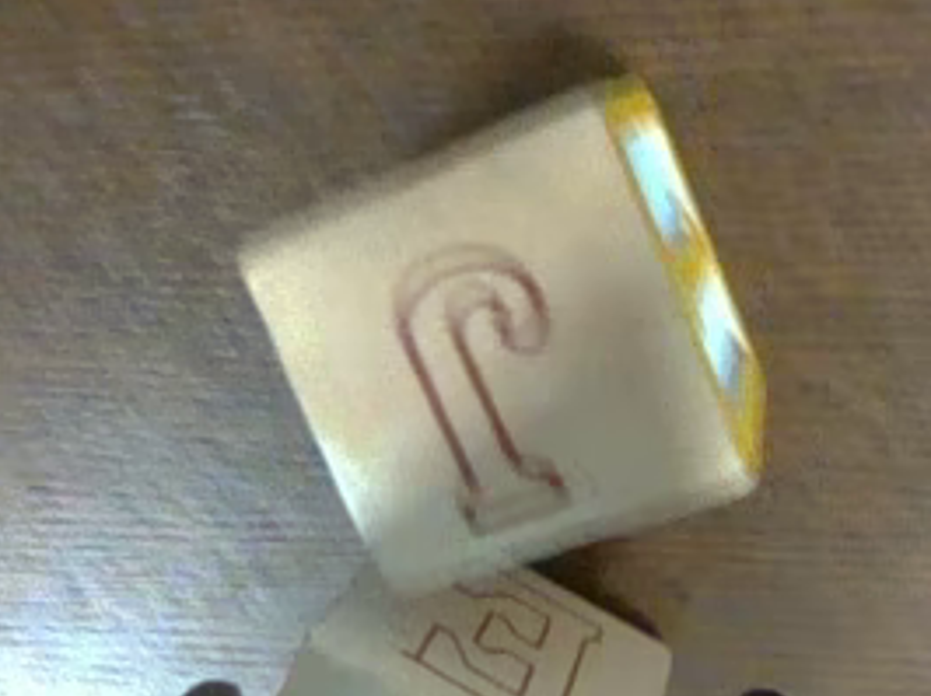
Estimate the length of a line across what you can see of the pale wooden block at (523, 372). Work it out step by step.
True size ~ 3.0 cm
Opposite edges: (437, 159), (590, 535)
Size in the image = sqrt((590 - 437)**2 + (535 - 159)**2) = 406 px
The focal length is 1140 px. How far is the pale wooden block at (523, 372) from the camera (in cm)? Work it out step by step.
Distance = focal length * true size / size in the image = 1140 * 3.0 / 406 = 8.4 cm
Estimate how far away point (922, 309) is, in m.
0.10
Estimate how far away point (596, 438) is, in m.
0.08
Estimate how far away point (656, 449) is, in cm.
8.2
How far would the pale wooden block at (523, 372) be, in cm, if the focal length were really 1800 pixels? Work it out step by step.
Distance = focal length * true size / size in the image = 1800 * 3.0 / 406 = 13.3 cm
